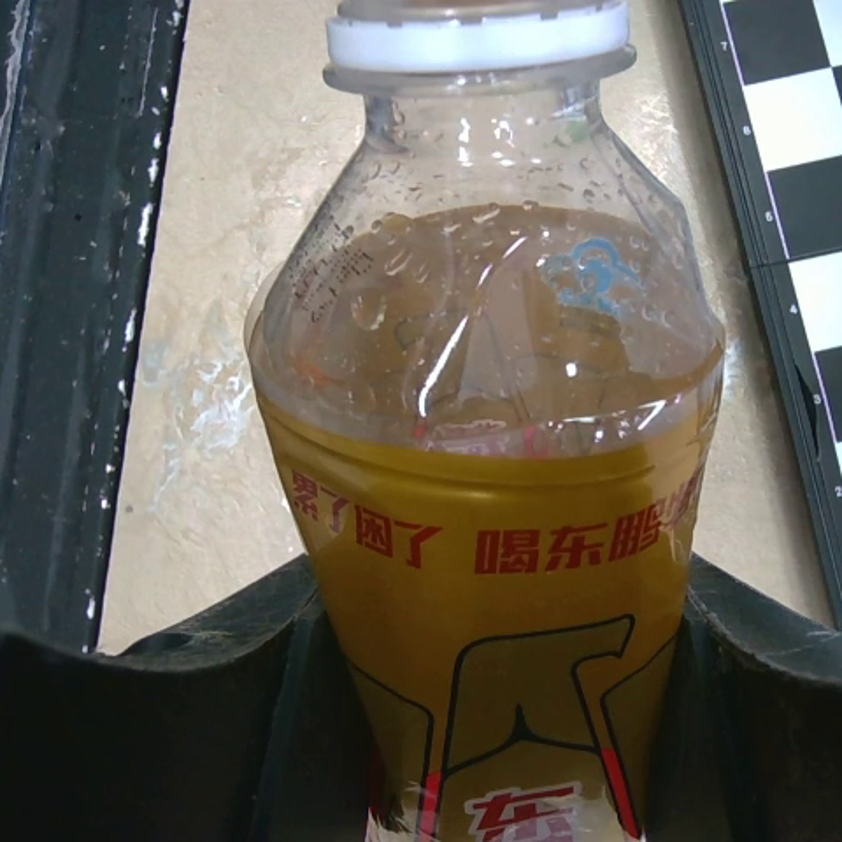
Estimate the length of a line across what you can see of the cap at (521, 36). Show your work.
Actual size ≈ 2.9 cm
Opposite edges: (328, 36), (627, 36)
Size in pixels = 627 - 328 = 299 px
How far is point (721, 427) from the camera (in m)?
0.279
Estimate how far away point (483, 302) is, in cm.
6.6
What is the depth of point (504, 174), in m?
0.068
